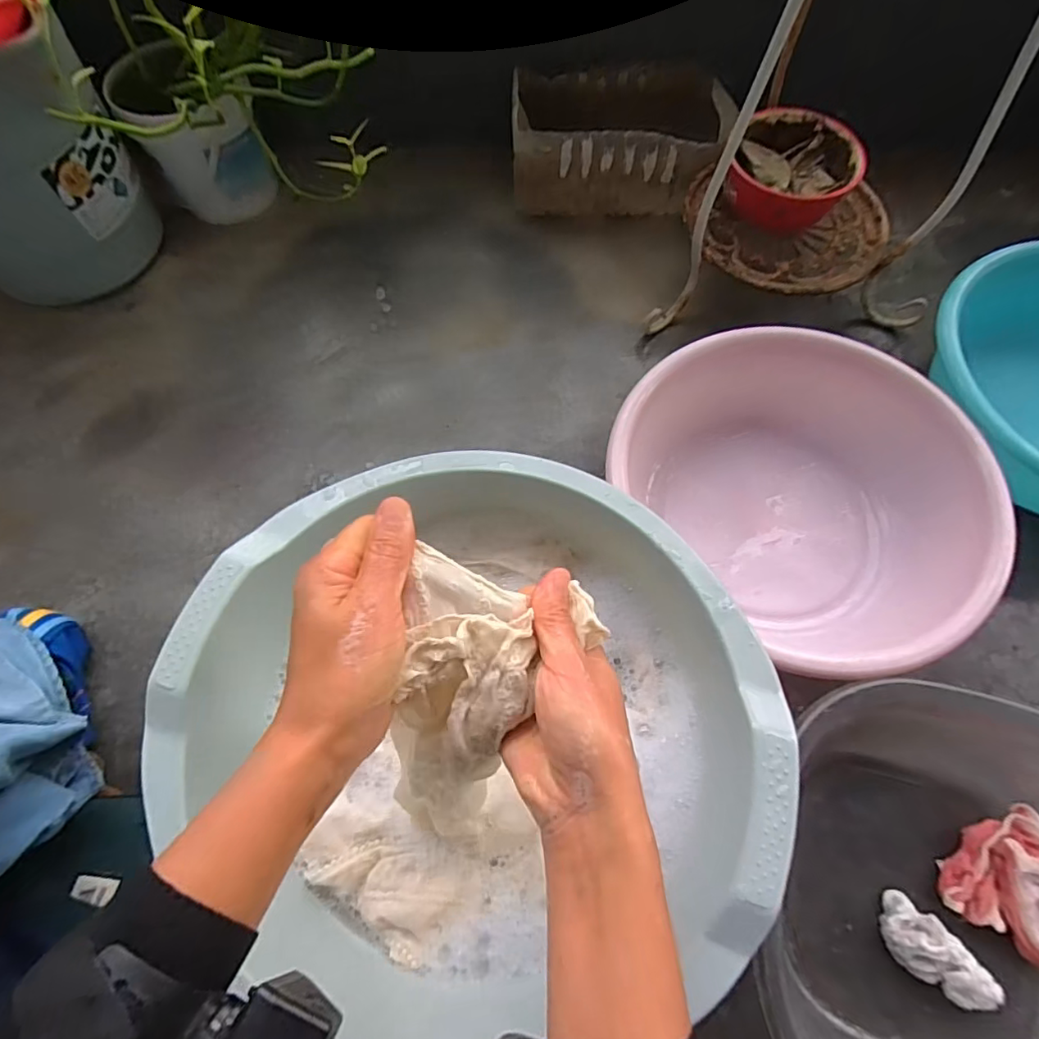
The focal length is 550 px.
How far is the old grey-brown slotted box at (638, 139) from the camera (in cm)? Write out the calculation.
Endpoints: (510, 119), (736, 119)
Physical size ≈ 29.7 cm
Size in the image = 736 - 510 = 226 px
Distance = focal length × physical size / size in the image = 550 × 29.7 / 226 = 72.3 cm
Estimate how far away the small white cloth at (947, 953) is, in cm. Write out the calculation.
Endpoints: (881, 894), (996, 1010)
Physical size ≈ 12.4 cm
Size in the image = √((996 - 881)² + (1010 - 894)²) = 163 px
Distance = focal length × physical size / size in the image = 550 × 12.4 / 163 = 41.8 cm
